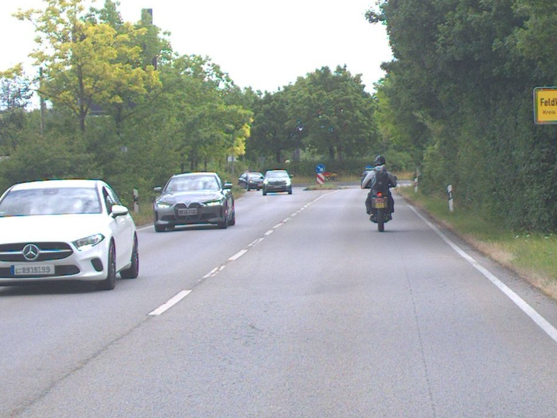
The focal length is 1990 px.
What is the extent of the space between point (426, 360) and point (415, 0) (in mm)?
29386

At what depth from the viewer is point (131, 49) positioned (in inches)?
2356

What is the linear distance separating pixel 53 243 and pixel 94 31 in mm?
35881

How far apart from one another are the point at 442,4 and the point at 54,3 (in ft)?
72.2

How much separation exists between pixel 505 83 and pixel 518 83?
1.45 m

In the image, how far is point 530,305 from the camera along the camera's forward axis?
2108 cm

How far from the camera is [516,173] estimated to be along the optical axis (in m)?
45.2

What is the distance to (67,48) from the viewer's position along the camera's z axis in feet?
198

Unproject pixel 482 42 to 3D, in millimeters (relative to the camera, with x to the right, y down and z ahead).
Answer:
(4144, -3355, 40196)

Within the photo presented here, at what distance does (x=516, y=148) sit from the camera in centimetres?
4463

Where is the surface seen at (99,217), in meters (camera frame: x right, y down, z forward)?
(-2.31, 0.11, 25.84)

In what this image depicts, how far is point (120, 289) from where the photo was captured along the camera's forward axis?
2476cm

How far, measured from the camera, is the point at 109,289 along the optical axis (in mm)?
24994

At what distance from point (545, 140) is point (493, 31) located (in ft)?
8.58

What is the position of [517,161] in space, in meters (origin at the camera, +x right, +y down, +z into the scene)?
(5.36, -1.06, 44.39)

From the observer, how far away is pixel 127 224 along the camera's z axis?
25.7 meters

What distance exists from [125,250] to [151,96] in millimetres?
45840

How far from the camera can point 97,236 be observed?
25.2 metres
